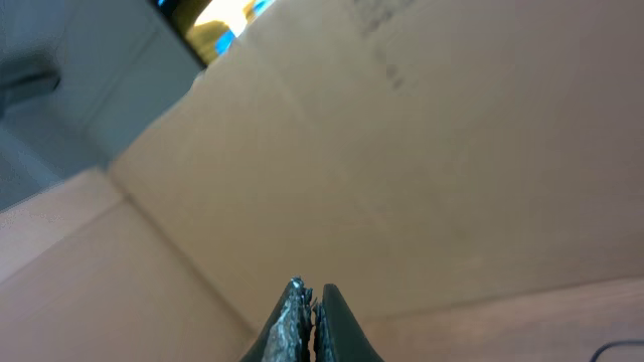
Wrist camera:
**Question:** Find the depth of the spot at pixel column 252, row 262.
[1] 607 mm
[2] 963 mm
[3] 1529 mm
[4] 2426 mm
**Answer:** 2

**Question:** Let me know the depth of the spot at pixel column 351, row 30.
[1] 1367 mm
[2] 542 mm
[3] 861 mm
**Answer:** 2

**Question:** Distance of the spot at pixel column 366, row 328 from camera < 2000 mm?
[1] No
[2] Yes
**Answer:** 2

**Question:** please estimate depth for the spot at pixel column 364, row 134
[1] 172 mm
[2] 329 mm
[3] 630 mm
**Answer:** 3

**Question:** Camera-to-spot at pixel column 533, row 325 range?
[1] 2600 mm
[2] 616 mm
[3] 1265 mm
**Answer:** 2

